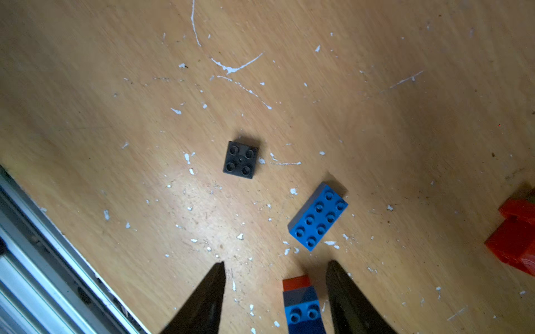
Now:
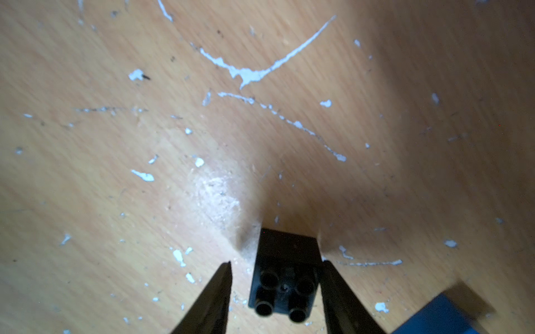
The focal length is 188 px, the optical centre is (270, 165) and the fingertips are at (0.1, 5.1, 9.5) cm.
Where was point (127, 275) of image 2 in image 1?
[155, 169]
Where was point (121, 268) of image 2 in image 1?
[153, 164]
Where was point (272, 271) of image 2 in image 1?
[234, 147]
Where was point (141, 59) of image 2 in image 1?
[185, 59]
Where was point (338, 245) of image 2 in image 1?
[270, 152]
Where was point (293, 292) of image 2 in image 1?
[245, 162]
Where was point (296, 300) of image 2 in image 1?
[245, 165]
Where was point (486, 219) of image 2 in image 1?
[335, 140]
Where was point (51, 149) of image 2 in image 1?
[132, 95]
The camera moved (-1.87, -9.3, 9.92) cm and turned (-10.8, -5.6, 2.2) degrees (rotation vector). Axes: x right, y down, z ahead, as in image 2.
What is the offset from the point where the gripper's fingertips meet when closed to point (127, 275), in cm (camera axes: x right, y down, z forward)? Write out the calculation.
Same point in image 1: (155, 169)
Lens distortion: small
Without the rotation = (155, 169) rotated by (10.8, 5.6, -2.2) degrees = (177, 138)
Parallax in y = 138 − 275 = -137 px
Pixels from centre = 138 − 165 = -27 px
Depth = (focal length × move down − pixels from centre × move ahead) / parallax = (188 × (-9.3) − (-27) × 9.92) / (-137) = (-1748.4 − (-267.84)) / (-137) = -1480.56 / (-137) = 10.8 cm
Right of the camera ≈ -8.3 cm
Down from the camera ≈ 5.9 cm
Offset = (right, down, depth) − fingertips = (-8.3, 5.9, 10.8) − (0.1, 5.1, 9.5) = (-8.4, 0.8, 1.3) cm
Between the fingers? no
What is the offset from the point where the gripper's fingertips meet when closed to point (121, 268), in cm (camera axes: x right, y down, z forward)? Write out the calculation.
Same point in image 1: (153, 164)
Lens distortion: small
Without the rotation = (153, 164) rotated by (10.8, 5.6, -2.2) degrees = (175, 133)
Parallax in y = 133 − 268 = -135 px
Pixels from centre = 133 − 165 = -32 px
Depth = (focal length × move down − pixels from centre × move ahead) / parallax = (188 × (-9.3) − (-32) × 9.92) / (-135) = (-1748.4 − (-317.44)) / (-135) = -1430.96 / (-135) = 10.6 cm
Right of the camera ≈ -8.5 cm
Down from the camera ≈ 5.4 cm
Offset = (right, down, depth) − fingertips = (-8.5, 5.4, 10.6) − (0.1, 5.1, 9.5) = (-8.6, 0.3, 1.1) cm
Between the fingers? no
